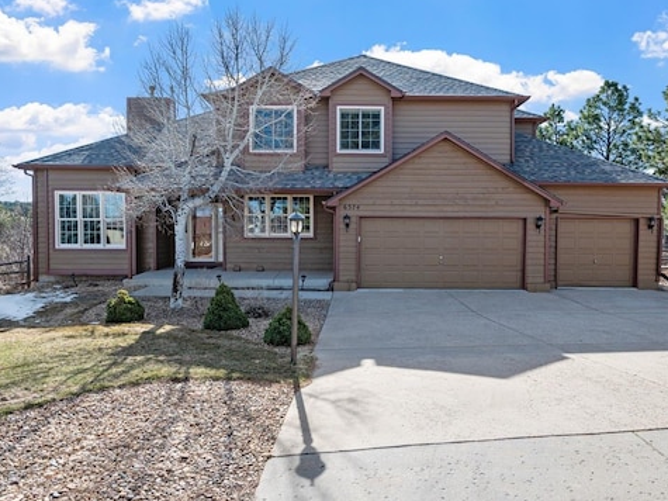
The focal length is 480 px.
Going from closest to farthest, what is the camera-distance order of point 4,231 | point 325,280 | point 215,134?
point 215,134
point 325,280
point 4,231

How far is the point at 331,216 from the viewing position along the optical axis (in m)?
15.6

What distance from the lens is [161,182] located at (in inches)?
468

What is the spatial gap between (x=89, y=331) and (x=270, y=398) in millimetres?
4987

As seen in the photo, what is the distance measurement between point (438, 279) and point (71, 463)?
11.0 meters

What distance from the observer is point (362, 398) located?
529cm

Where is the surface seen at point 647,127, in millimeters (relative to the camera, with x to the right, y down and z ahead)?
(14008, -5499, 20807)

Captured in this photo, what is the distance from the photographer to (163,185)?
38.6ft

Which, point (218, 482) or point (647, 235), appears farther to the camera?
point (647, 235)

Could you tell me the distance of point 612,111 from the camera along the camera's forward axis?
84.8 ft

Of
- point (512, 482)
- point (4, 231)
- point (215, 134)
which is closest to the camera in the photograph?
point (512, 482)

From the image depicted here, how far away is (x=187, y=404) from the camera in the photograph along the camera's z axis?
5044mm

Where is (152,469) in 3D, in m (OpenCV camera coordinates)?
(-1.36, 1.64, 3.76)

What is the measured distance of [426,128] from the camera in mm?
15488

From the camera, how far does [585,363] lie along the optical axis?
6442 millimetres

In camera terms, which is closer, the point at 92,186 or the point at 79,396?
the point at 79,396

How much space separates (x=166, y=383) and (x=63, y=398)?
3.32ft

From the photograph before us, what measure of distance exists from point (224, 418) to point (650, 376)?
16.7 ft

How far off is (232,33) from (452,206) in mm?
7151

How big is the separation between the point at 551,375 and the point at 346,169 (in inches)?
407

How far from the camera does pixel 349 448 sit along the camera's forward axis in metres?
4.13

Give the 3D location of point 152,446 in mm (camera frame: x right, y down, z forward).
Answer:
(-1487, 1612, 4111)
